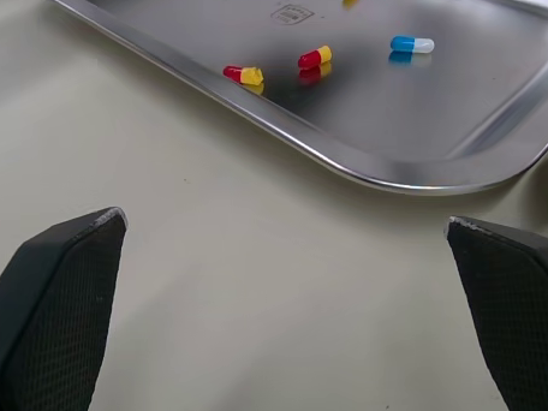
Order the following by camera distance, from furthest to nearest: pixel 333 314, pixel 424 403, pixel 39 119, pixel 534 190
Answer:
pixel 39 119 > pixel 534 190 > pixel 333 314 > pixel 424 403

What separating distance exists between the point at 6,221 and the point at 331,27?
0.620ft

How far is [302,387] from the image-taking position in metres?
0.13

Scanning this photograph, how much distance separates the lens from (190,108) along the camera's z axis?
0.709ft

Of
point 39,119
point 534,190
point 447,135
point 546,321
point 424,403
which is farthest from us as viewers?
point 39,119

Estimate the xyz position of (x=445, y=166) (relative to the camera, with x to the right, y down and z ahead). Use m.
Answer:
(0.053, -0.012, 0.148)

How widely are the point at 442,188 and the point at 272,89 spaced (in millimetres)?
106

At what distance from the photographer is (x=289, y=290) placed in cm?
15.0

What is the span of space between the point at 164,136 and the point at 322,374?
0.404 feet

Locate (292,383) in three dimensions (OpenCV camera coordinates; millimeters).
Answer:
(5, 49, 130)

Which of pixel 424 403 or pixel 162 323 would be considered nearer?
pixel 424 403

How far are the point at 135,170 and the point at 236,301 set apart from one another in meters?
0.08

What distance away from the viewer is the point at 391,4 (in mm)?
271

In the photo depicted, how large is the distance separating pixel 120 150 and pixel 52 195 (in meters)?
0.03

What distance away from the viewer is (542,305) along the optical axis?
0.07 meters

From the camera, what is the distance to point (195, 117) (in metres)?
0.21

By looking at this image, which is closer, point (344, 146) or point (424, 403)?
point (424, 403)

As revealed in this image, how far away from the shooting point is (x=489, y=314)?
0.290ft

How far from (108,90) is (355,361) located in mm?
176

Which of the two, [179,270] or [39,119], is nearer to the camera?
[179,270]

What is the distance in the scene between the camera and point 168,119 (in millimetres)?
212

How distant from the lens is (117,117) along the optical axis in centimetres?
21.6

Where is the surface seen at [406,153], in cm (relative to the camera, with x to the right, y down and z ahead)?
(5.2, -2.1, 18.7)
